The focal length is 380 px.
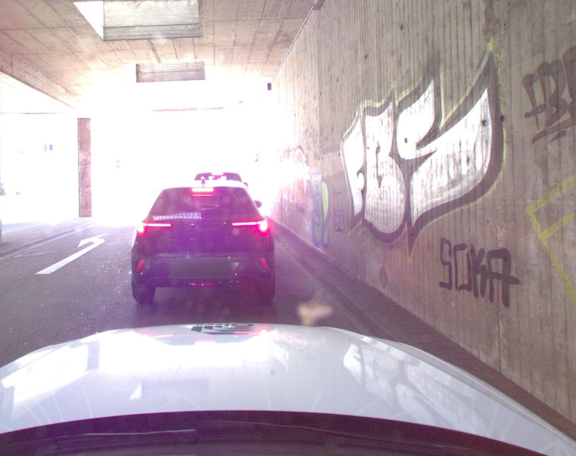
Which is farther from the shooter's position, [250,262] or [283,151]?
[283,151]

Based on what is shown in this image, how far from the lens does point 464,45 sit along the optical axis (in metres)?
3.27

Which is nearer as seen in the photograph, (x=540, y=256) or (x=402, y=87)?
(x=540, y=256)

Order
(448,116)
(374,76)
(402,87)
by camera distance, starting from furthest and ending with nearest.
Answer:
1. (374,76)
2. (402,87)
3. (448,116)

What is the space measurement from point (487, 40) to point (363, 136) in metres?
2.47

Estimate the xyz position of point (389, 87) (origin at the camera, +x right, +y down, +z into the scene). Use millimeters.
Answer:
(1138, -1639, 4596)

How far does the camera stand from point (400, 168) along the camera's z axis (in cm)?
451

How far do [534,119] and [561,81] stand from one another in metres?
0.28

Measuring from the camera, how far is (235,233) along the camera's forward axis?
447 cm

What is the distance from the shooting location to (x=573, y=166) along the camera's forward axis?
2.51 meters

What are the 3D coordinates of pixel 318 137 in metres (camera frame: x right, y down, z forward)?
(0.55, -1.76, 7.53)

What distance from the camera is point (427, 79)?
3789 millimetres

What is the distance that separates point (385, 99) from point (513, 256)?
2.40 meters

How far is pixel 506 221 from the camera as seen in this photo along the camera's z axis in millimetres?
3049

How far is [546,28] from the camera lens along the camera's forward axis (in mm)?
2555

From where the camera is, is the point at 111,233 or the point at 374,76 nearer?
the point at 374,76

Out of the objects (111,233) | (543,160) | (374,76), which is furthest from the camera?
(111,233)

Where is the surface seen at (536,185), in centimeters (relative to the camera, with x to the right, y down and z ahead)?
(154, -29, 277)

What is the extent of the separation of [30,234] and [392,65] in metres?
9.99

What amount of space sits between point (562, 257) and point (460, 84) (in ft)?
5.02

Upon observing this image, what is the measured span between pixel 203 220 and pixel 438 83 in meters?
2.71

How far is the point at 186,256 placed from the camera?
4.38m

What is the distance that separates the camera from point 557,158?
261cm
